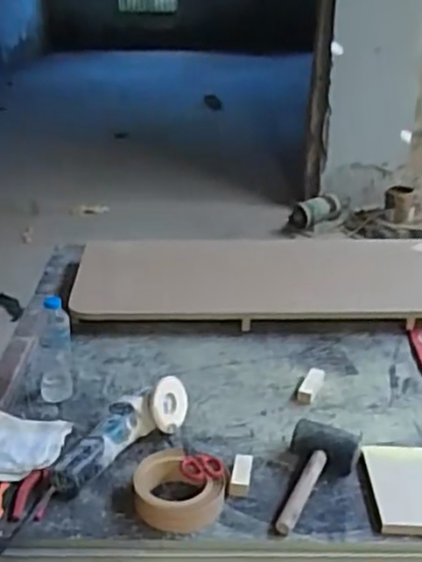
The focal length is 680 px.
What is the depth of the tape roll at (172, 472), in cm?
108.8
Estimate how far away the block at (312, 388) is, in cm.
139.0
